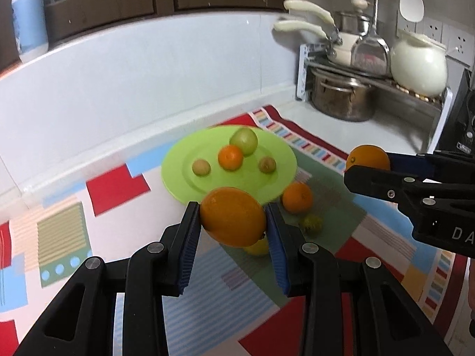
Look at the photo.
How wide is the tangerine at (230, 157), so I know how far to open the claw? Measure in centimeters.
4.2 centimeters
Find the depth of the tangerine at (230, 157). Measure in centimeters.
33.4 centimeters
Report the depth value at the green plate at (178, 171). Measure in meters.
0.342 meters
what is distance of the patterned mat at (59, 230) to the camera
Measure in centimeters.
24.5 centimeters
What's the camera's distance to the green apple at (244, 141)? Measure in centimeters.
36.0 centimeters
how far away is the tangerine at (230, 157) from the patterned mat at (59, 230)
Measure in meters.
0.311 meters
